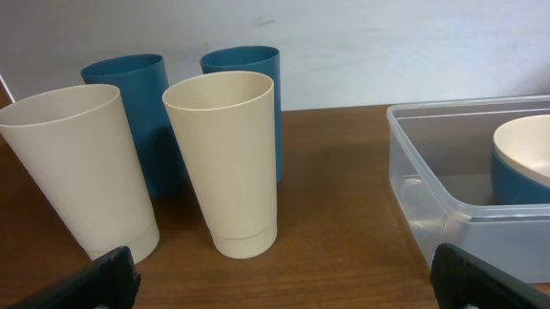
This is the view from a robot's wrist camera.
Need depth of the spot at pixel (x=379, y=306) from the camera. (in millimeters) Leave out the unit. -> 254
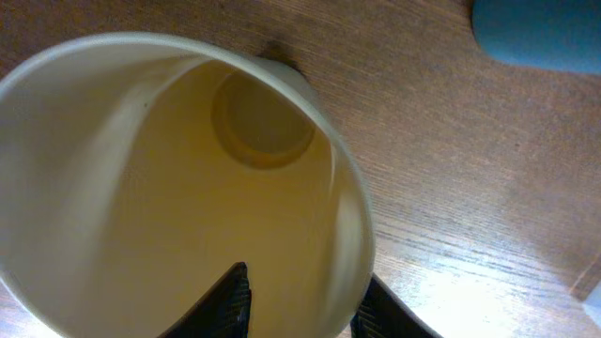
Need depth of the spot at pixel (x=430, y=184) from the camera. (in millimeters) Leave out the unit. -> 238
